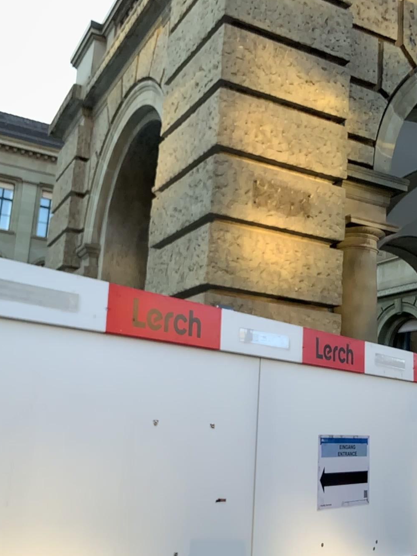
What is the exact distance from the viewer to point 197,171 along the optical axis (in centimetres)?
500

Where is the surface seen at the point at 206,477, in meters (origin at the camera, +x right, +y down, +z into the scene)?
(-0.01, 0.66, 2.24)

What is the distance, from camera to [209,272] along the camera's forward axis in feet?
15.4

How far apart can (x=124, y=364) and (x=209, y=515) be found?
0.63 m

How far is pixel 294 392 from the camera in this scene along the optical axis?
8.66 feet

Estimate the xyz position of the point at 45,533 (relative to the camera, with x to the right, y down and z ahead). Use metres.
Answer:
(-0.42, 0.67, 1.78)

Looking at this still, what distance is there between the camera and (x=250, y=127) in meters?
4.98

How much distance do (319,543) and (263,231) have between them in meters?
2.60

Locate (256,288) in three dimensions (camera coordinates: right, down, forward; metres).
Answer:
(0.34, 0.07, 4.77)

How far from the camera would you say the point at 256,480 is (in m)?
2.43

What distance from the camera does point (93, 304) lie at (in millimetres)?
1957

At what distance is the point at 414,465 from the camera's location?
131 inches

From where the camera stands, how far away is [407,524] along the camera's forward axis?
10.6 feet

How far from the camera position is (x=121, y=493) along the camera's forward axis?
6.47 ft

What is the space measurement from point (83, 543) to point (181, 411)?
508 millimetres
